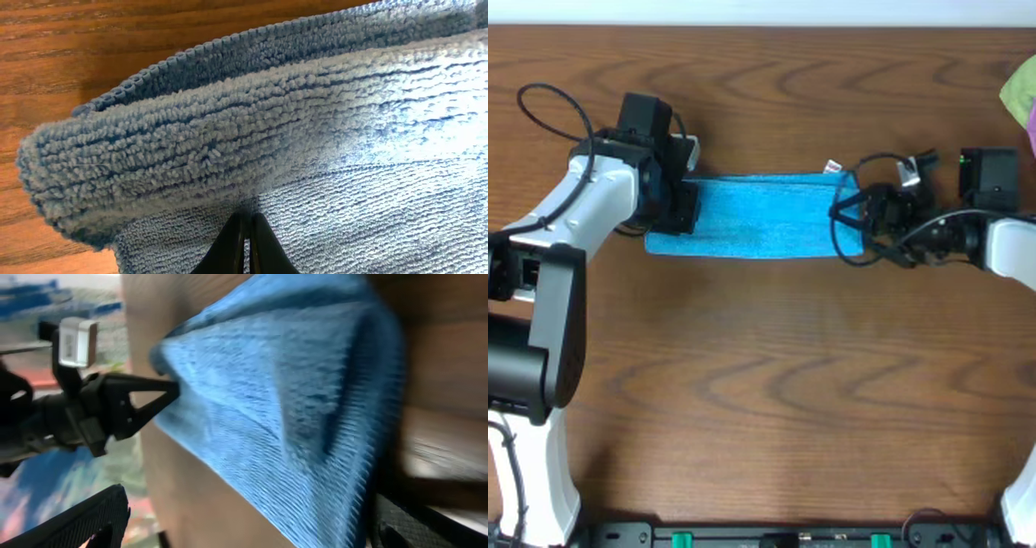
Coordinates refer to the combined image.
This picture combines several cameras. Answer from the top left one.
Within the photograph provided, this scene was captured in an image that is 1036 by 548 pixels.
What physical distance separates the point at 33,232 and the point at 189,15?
96 mm

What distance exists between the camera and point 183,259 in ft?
0.306

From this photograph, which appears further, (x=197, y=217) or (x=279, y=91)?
(x=197, y=217)

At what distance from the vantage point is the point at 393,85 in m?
0.076

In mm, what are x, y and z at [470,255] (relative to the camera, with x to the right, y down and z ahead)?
(96, 51, 105)

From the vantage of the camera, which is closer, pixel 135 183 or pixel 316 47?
pixel 135 183

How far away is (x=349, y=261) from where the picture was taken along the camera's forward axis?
0.100 metres

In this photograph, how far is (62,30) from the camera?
0.260 feet

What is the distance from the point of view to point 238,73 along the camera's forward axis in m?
0.086

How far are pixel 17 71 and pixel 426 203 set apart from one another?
16.1cm

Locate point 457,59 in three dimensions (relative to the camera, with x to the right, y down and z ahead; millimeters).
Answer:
(66, -25, 77)

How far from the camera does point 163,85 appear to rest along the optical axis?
82 millimetres

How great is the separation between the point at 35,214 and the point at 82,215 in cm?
4.2

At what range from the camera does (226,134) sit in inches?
2.64

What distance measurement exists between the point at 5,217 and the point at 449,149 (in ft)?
0.542

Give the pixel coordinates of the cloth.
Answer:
[320,129]

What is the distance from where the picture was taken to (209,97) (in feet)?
0.217
